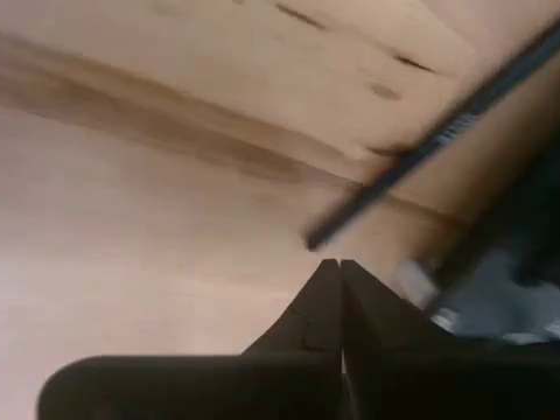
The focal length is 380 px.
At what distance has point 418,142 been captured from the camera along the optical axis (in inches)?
4.53

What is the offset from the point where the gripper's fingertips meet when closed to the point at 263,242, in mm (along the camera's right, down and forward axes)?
(-23, -9, 12)

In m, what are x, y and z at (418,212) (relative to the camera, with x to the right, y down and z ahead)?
(0.051, 0.001, 0.135)

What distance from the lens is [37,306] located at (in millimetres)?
108

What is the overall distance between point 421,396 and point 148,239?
0.264ft

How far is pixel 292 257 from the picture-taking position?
129mm

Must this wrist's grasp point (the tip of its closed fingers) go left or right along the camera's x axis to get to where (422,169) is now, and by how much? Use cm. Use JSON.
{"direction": "right", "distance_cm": 3.0}

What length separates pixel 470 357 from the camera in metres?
0.039

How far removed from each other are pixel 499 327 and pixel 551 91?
0.301 ft

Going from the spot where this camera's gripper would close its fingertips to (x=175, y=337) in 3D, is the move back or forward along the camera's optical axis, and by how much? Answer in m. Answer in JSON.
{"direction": "forward", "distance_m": 0.027}

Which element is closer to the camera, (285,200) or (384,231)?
(285,200)

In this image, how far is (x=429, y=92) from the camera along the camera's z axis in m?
0.105

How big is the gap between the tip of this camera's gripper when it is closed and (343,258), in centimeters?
2.9

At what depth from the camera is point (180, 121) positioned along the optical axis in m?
0.088

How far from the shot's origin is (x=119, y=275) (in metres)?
0.110

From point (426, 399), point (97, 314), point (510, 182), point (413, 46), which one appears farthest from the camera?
point (510, 182)

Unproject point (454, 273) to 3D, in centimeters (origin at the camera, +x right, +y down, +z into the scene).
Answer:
(6.7, 2.4, 14.1)

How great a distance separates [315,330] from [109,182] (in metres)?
0.060

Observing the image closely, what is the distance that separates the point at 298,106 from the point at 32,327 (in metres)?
0.097

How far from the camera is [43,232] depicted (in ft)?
0.310

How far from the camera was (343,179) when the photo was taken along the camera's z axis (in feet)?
0.376

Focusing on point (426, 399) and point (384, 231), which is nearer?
point (426, 399)

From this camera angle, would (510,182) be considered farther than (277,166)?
Yes

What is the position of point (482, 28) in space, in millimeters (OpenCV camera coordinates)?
(54, -48, 97)

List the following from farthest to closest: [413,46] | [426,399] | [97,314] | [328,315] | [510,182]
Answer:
[510,182], [97,314], [413,46], [328,315], [426,399]

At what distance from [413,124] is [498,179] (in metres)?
0.052
